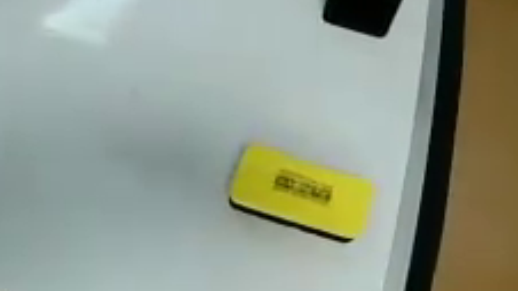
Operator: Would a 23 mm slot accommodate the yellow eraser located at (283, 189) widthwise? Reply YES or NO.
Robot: NO
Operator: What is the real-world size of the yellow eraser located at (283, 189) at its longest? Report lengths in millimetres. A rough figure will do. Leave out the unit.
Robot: 111
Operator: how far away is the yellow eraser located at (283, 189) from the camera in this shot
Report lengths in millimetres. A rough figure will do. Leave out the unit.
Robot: 376
